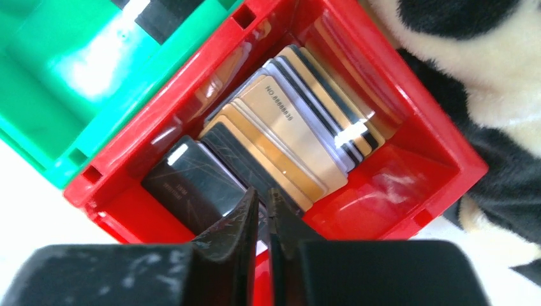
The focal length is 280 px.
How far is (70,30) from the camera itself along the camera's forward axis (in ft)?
0.571

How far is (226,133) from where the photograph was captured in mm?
176

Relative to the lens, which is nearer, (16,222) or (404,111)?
(404,111)

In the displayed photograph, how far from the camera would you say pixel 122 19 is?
173 millimetres

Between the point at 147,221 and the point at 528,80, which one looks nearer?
the point at 528,80

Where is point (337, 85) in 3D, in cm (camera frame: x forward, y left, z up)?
(17.2, -4.1, 4.4)

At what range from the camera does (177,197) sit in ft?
0.619

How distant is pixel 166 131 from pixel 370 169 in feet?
0.401

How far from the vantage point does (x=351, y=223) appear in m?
0.149

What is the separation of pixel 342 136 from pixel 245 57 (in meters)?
0.079

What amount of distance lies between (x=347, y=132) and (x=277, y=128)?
0.045 metres

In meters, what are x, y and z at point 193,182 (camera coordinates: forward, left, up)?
(0.184, 0.051, -0.019)

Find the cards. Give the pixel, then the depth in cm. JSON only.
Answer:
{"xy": [287, 134], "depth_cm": 17.6}

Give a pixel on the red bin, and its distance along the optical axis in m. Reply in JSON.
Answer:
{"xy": [408, 192], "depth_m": 0.133}

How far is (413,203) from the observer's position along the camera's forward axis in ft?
0.412

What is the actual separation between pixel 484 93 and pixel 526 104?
0.012 meters

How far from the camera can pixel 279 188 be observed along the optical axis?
184 millimetres

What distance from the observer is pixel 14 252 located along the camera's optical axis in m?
0.210
